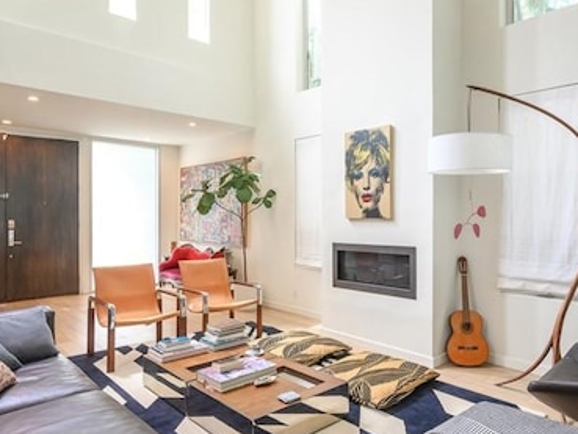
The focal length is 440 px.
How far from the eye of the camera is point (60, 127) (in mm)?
6876

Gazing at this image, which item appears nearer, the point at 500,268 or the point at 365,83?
the point at 500,268

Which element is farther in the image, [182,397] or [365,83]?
[365,83]

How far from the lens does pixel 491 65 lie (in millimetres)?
3706

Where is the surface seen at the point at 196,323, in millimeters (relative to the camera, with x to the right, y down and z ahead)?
(-1025, 1238, 5246)

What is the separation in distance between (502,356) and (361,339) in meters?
1.36

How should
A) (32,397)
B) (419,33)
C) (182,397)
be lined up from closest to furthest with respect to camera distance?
(32,397) < (182,397) < (419,33)

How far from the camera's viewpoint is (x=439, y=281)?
3.73 meters

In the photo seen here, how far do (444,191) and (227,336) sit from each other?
221 centimetres

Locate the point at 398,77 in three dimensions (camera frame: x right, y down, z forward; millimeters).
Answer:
(1043, -1302, 3976)

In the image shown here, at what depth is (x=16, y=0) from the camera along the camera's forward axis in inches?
195

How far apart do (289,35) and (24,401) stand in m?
5.32

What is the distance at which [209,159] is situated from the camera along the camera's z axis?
7.63 meters

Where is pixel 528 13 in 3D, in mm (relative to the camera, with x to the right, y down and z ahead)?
(2077, -1762, 3515)

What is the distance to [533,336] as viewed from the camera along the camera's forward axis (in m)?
3.38

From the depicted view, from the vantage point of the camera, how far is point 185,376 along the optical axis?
9.21 ft

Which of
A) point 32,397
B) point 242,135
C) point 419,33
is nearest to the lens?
point 32,397

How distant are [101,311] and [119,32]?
11.1 ft

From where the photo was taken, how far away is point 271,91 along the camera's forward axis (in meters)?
6.35

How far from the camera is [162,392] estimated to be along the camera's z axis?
3300mm

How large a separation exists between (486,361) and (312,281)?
8.31 feet

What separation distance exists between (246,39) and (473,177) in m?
4.33

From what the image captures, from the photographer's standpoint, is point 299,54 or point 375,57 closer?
point 375,57
